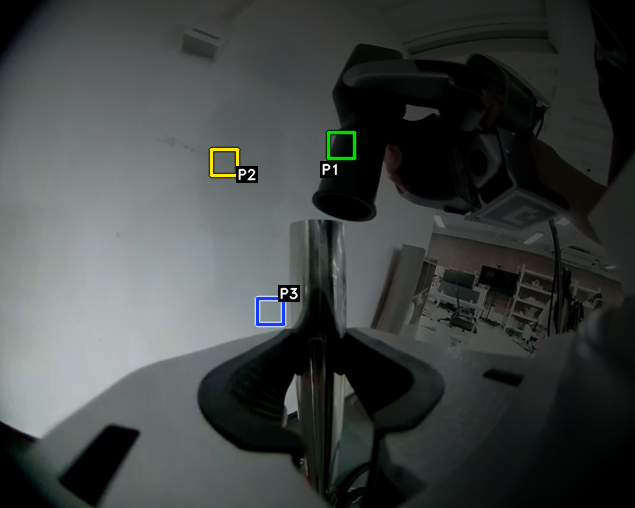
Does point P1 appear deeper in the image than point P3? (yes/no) No
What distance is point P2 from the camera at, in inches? About 11.6 in
